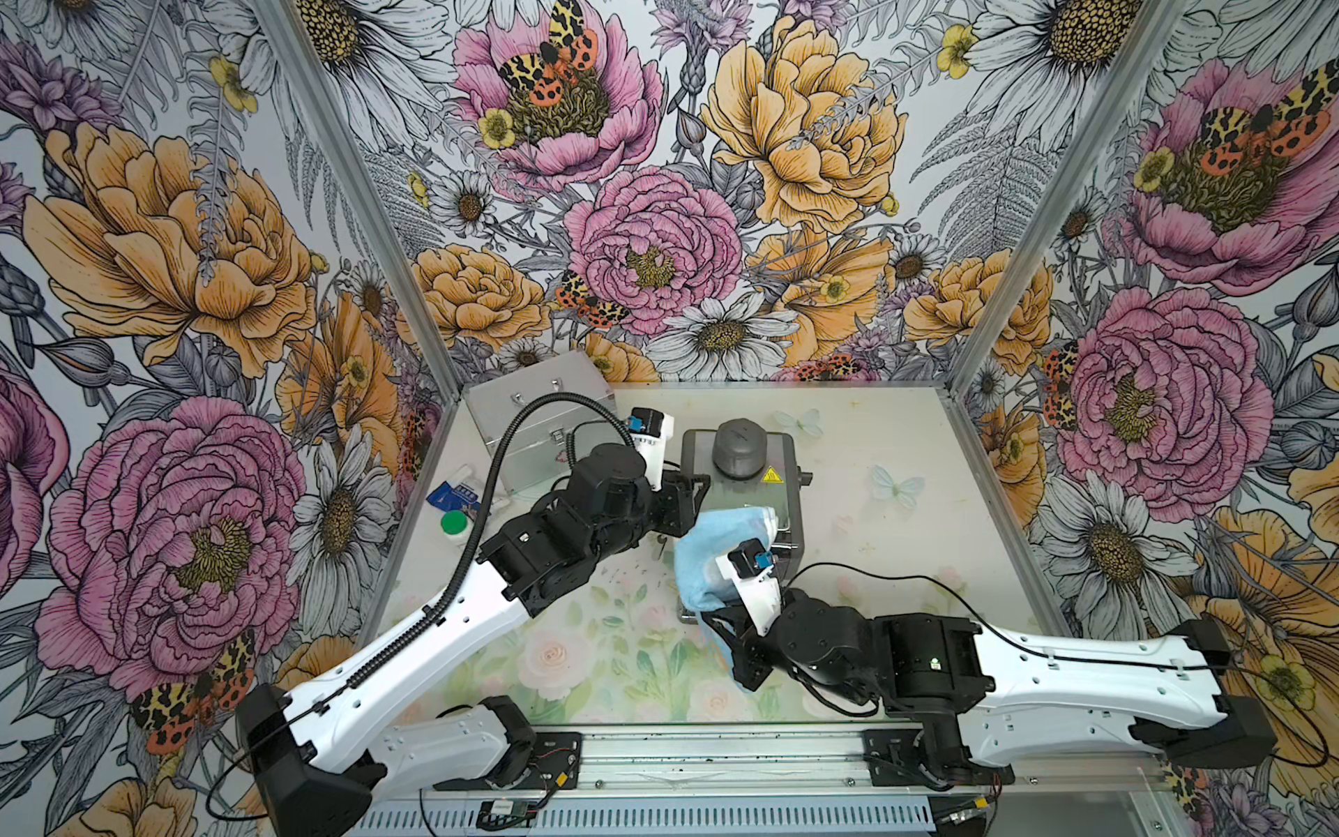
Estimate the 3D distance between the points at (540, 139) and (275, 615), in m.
0.809
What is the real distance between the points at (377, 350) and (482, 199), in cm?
33.9
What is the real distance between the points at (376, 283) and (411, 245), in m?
0.097
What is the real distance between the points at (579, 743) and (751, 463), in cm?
47.4
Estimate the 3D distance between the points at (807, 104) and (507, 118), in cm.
47.2
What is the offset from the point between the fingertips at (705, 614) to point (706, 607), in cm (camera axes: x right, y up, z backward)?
0.0, 1.9, 3.3
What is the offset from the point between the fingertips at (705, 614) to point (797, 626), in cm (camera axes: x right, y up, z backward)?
7.4, 4.9, 17.6
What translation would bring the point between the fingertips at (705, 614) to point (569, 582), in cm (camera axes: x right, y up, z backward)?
-13.2, 7.8, 14.2
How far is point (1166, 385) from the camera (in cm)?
73.7
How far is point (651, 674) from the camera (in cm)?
83.4
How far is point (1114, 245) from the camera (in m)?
0.822
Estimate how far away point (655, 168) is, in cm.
89.9
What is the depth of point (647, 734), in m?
0.790
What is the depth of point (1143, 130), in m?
0.770
